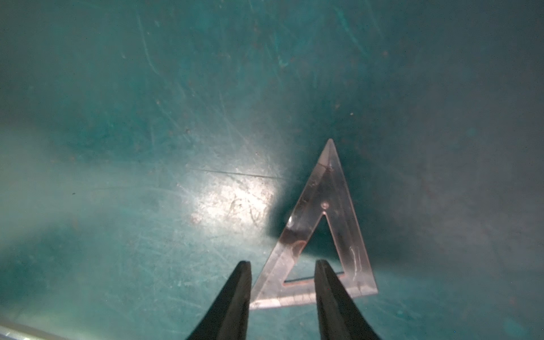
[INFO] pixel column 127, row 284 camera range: 156 millimeters
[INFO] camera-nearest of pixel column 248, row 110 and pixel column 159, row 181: pixel column 248, row 110
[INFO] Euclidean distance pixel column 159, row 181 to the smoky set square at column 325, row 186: 108 millimeters
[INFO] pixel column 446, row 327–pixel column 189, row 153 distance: 184 millimeters
